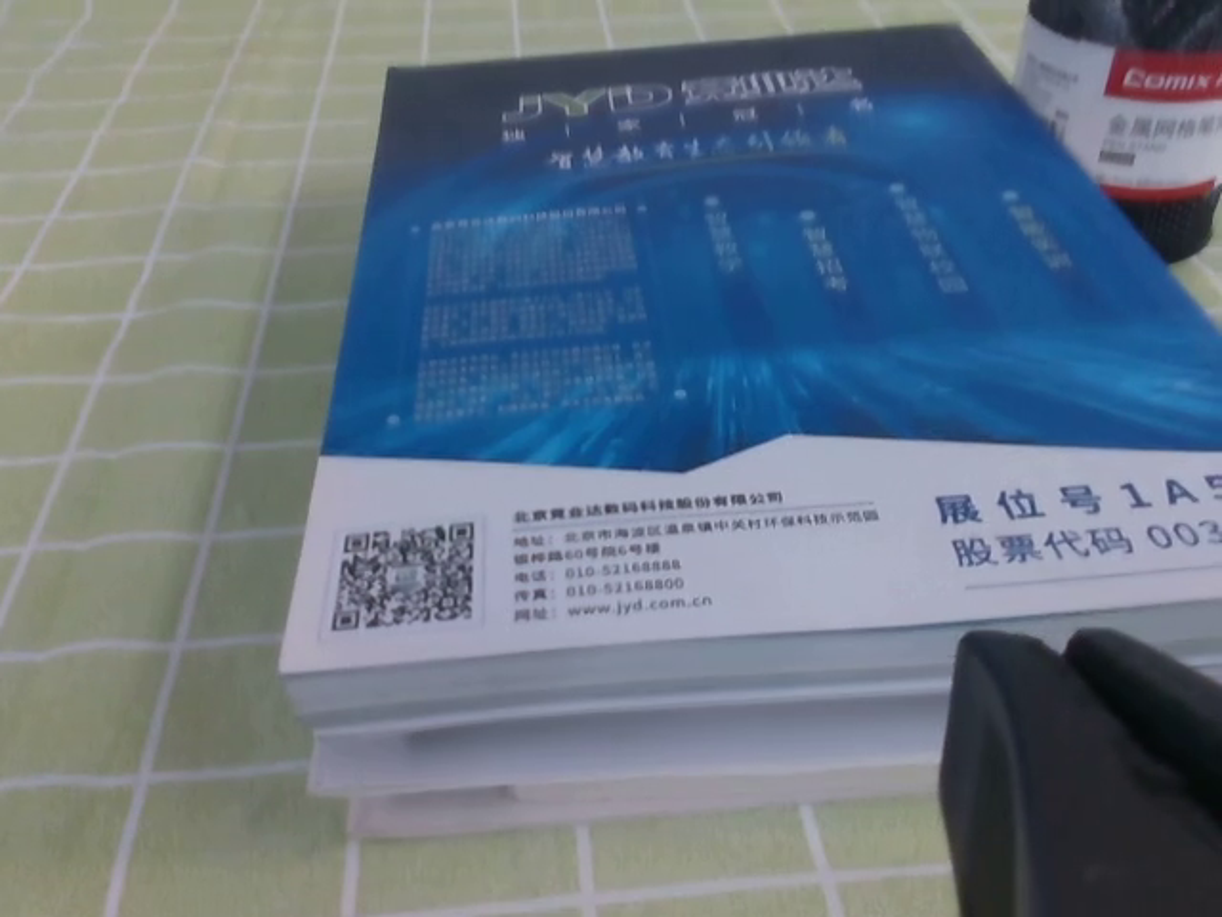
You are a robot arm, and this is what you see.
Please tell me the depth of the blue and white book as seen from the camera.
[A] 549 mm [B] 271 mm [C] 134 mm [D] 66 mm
B
